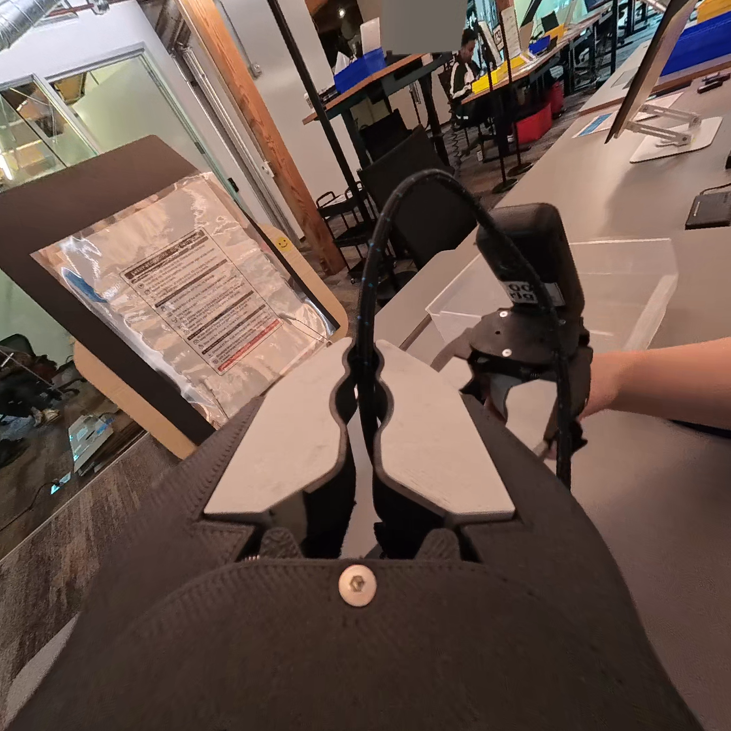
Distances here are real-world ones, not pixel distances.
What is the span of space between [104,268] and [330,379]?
44.7 cm

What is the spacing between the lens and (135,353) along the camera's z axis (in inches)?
16.30

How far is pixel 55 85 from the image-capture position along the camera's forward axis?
2945 mm

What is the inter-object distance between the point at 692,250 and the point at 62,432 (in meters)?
4.793

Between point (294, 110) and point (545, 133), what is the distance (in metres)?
3.456

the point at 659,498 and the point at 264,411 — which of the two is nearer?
the point at 264,411

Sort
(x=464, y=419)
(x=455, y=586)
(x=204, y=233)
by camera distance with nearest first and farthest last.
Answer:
1. (x=455, y=586)
2. (x=464, y=419)
3. (x=204, y=233)

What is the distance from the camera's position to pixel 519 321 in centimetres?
23.5

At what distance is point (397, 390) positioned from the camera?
9.7 cm

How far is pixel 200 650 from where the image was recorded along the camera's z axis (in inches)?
1.72

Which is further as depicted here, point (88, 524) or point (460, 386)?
point (88, 524)

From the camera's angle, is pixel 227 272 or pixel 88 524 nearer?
pixel 227 272

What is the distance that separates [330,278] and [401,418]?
340.2 cm

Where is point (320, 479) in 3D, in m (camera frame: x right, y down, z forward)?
(-0.010, 0.025, 0.070)

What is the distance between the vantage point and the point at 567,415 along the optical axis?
0.179m

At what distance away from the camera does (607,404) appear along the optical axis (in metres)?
0.262

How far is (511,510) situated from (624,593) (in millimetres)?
20

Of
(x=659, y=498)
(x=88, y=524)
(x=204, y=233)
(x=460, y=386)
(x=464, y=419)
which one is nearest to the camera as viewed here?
(x=464, y=419)

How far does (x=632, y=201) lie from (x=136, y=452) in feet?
9.897

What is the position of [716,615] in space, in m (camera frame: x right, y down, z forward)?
(0.276, 0.197, 0.249)

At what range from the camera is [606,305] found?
0.528m

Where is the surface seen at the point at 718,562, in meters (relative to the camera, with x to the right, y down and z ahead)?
(0.300, 0.168, 0.269)

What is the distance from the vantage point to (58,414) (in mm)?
3882
